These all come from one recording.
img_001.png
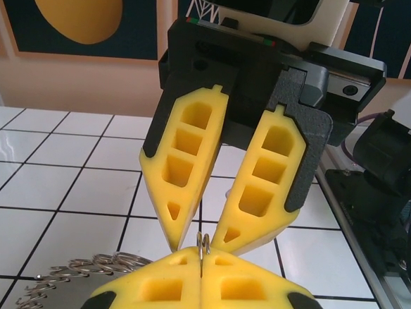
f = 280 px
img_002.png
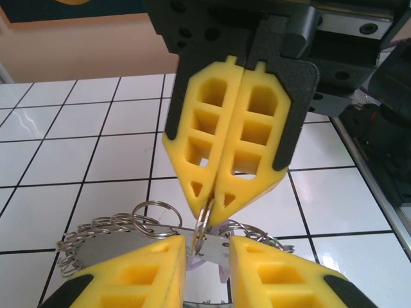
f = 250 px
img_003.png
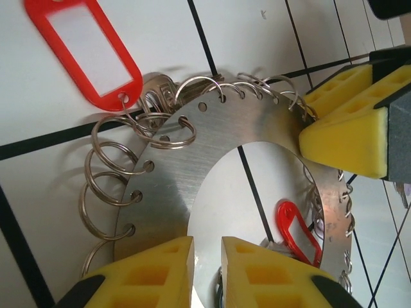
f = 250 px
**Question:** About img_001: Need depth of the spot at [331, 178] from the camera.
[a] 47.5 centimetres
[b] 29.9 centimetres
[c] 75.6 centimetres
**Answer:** [a]

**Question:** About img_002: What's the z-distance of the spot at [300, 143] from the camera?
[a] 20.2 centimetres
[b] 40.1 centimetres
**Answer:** [b]

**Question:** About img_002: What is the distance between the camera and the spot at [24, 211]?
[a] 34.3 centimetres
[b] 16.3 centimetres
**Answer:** [a]

